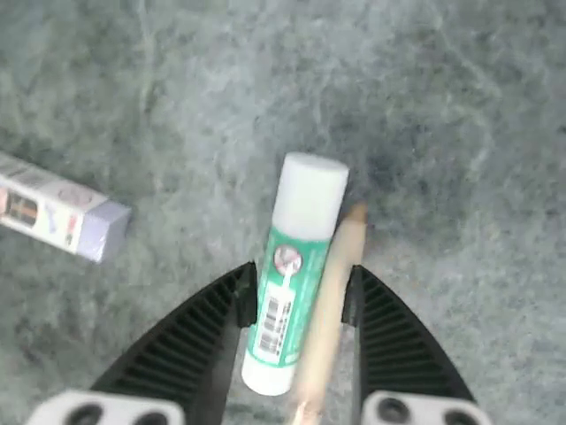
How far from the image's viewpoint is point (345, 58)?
0.403ft

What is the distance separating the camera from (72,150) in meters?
0.140

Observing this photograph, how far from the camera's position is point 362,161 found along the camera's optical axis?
13.1cm

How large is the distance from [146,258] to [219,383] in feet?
0.222

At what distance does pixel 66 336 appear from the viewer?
0.163 meters

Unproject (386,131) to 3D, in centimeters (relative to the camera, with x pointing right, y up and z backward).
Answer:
(3.0, 2.6, -12.7)

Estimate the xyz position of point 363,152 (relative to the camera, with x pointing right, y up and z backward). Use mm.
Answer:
(24, 20, -130)

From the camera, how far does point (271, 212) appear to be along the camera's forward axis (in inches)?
5.46

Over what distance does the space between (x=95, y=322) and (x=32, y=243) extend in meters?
0.039

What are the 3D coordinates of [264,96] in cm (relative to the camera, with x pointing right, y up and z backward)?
(-0.8, 3.7, -12.8)

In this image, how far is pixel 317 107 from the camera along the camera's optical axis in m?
0.128

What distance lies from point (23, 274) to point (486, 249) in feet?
0.565

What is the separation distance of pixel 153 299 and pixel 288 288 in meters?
0.058

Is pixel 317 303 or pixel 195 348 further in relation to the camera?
pixel 317 303

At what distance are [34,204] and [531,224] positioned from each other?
0.532ft

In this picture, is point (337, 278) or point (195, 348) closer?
point (195, 348)

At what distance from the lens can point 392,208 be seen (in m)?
0.134

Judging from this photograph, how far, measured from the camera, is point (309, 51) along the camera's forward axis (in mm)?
123

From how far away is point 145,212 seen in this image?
14.4cm

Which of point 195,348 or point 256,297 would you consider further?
point 256,297

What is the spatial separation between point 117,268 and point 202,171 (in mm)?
52
